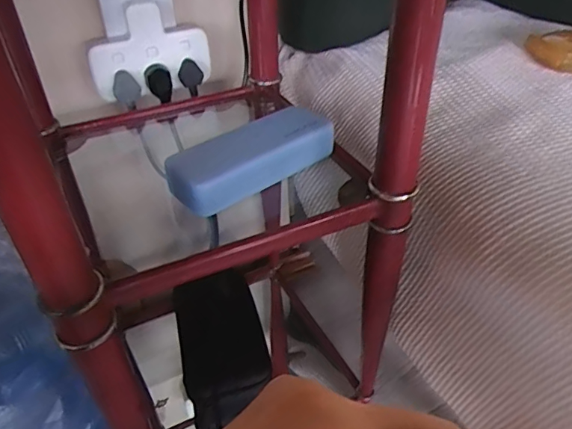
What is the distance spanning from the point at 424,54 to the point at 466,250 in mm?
201

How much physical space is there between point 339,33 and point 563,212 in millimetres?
394

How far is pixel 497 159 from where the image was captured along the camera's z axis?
480 mm

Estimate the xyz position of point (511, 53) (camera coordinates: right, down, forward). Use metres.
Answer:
(0.298, -0.213, 0.638)

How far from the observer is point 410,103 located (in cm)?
37.3

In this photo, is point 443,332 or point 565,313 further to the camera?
point 443,332

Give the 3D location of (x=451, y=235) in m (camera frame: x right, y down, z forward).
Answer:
(0.163, 0.021, 0.475)

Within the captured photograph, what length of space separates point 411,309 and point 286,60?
1.259 feet

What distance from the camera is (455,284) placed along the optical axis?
0.490 metres

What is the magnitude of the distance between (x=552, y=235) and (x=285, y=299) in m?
0.566

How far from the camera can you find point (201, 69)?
630 millimetres

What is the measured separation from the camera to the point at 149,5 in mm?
580

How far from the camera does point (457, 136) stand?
0.512m

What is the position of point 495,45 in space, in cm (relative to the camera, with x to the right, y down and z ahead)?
(28.7, -23.1, 66.0)

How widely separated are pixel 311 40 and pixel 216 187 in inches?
13.30

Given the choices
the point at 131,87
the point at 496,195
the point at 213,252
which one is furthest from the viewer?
the point at 131,87

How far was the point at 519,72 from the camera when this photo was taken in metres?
0.592

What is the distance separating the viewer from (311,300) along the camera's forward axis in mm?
900

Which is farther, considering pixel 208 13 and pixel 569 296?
pixel 208 13

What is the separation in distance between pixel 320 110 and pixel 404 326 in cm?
29.2

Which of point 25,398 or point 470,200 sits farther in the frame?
point 470,200

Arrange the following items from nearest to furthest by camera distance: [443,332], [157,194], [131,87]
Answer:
[443,332]
[131,87]
[157,194]

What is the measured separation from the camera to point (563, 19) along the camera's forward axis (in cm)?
73.1
